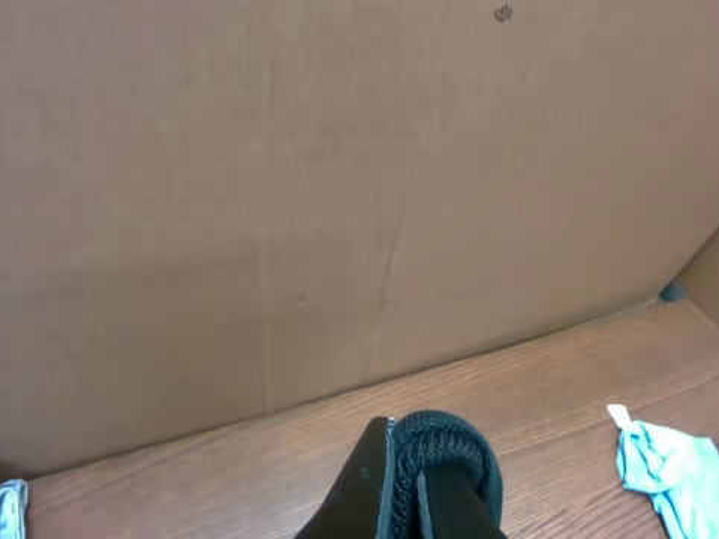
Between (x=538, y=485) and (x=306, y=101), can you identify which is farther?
(x=538, y=485)

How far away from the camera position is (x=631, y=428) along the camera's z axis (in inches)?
26.49

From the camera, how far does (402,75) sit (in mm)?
371

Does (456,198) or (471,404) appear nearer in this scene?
(456,198)

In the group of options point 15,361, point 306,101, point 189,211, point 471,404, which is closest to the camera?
point 306,101

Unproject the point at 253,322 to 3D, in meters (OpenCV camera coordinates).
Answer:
(-0.110, 0.057, 0.531)

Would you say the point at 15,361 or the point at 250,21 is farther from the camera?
the point at 15,361

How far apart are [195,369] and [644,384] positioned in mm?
686

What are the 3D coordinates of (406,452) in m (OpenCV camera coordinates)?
(0.008, 0.030, 0.078)

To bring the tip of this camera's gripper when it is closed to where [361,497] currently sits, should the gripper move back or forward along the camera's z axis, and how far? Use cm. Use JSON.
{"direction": "back", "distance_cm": 3.2}

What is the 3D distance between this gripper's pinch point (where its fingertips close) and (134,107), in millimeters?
309

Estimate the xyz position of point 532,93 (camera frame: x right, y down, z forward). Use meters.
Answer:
(0.157, -0.160, 0.427)

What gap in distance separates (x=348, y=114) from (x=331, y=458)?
0.455 m

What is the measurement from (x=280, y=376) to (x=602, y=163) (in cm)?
46.9

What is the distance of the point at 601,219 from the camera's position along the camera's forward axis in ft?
2.058

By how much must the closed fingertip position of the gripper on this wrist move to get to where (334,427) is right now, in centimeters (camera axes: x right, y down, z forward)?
(-4.1, 18.5, 58.3)

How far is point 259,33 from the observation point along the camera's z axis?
316mm

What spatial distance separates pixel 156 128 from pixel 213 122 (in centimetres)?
3.7

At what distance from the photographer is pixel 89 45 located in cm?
29.3

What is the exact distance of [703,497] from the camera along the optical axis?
0.597m

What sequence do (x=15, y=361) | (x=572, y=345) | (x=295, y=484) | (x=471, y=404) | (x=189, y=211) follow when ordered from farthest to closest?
1. (x=572, y=345)
2. (x=471, y=404)
3. (x=295, y=484)
4. (x=15, y=361)
5. (x=189, y=211)

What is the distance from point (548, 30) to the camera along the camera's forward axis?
0.383 metres

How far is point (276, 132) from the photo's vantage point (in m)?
0.372

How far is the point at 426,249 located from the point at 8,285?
0.373 metres

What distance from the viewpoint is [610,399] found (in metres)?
0.732

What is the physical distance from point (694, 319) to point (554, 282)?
395 millimetres

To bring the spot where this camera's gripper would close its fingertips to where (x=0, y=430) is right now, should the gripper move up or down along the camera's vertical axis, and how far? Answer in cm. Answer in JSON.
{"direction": "down", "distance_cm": 12.8}
